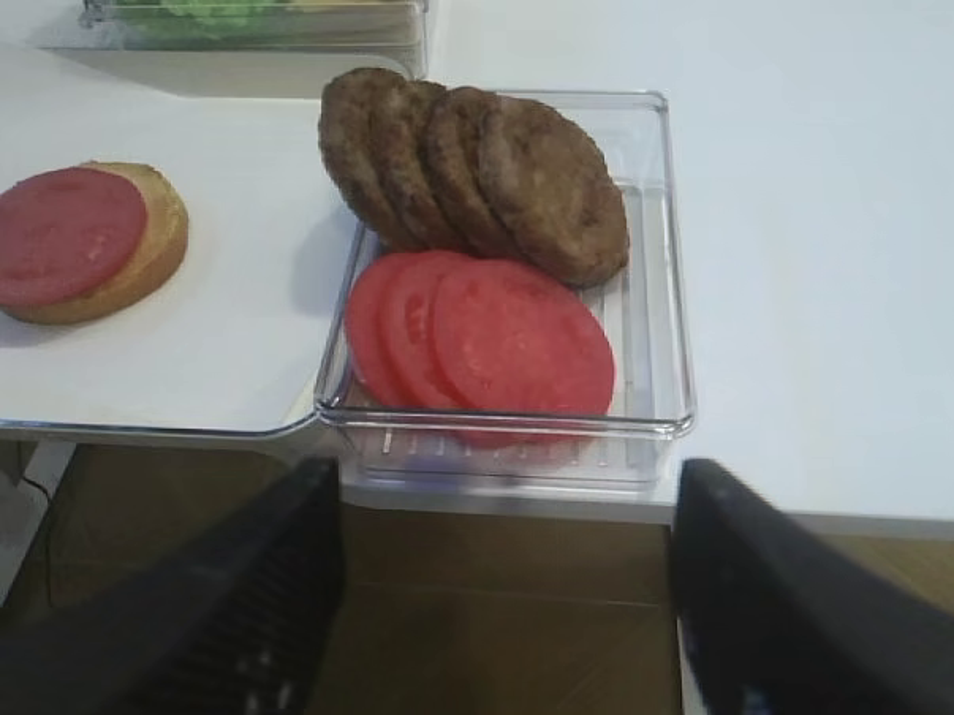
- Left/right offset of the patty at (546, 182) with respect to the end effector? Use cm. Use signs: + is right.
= 1.8
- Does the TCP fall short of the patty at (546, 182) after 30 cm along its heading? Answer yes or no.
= No
